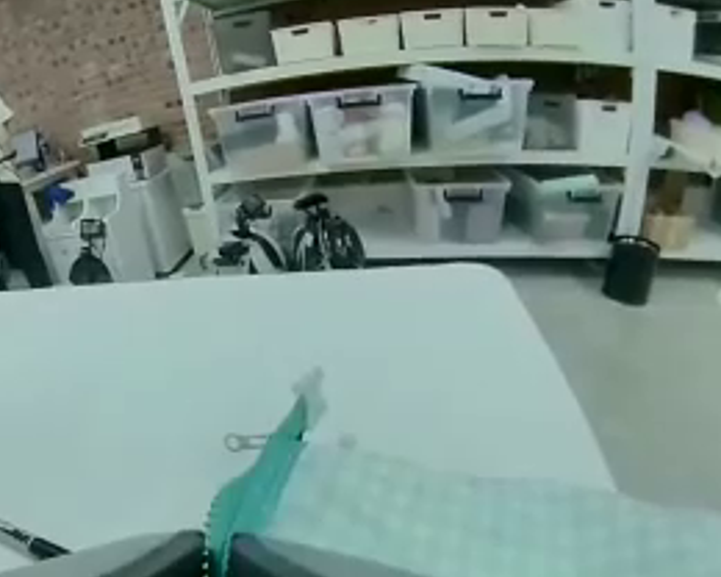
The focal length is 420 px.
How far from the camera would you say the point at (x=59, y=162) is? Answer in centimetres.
approximately 233.0 cm
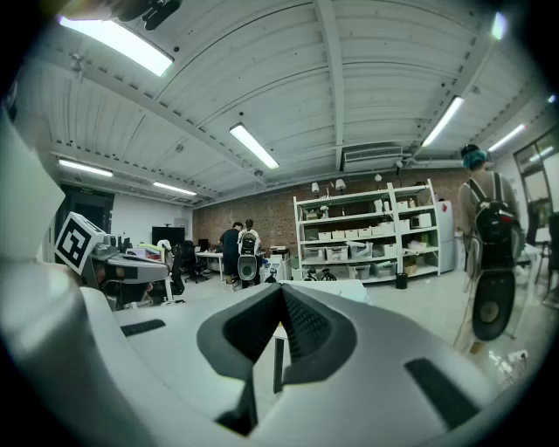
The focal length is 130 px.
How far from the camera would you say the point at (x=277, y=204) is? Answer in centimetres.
approximately 367.5 cm
